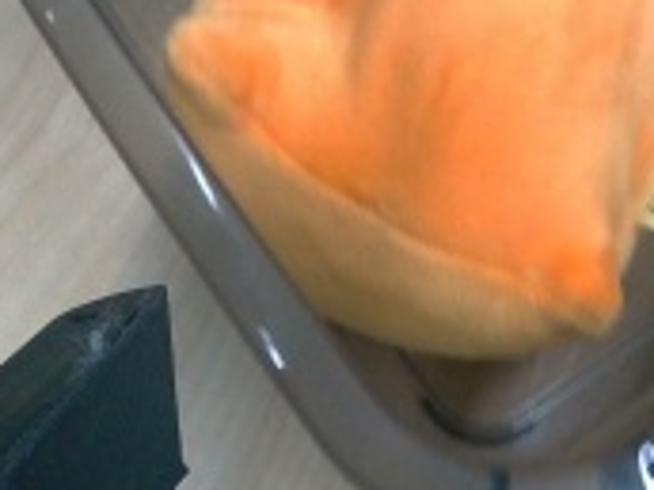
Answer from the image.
How much distance separates the camera from the point at (77, 290)?
10.6 inches
How far into the scene is the orange plush toy located at (446, 100), counting from the camera?
6.8 inches
